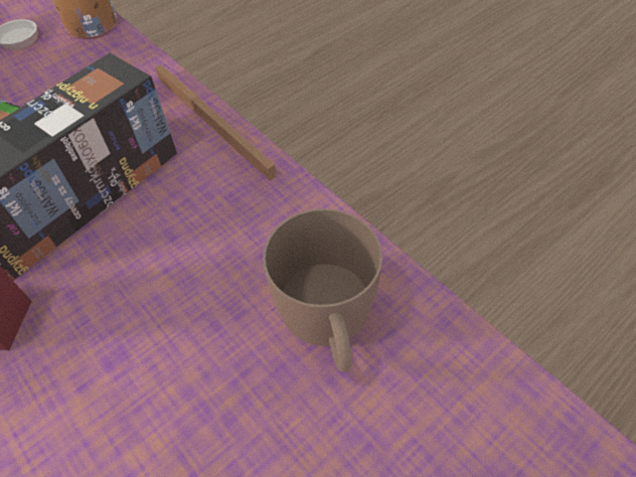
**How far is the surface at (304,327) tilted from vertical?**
5 deg

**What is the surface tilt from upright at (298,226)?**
1 deg

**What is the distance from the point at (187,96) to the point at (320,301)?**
0.290 m

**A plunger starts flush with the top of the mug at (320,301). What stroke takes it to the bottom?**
0.067 m

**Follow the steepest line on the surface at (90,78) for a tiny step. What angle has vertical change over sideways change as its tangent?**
0 deg

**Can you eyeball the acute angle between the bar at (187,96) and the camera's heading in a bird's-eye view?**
38 deg

